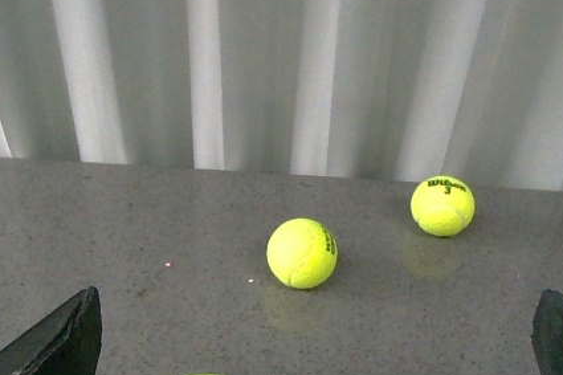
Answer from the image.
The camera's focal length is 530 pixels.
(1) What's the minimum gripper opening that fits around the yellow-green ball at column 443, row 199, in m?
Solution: 0.068 m.
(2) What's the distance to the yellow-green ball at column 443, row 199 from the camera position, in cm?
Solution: 57.4 cm.
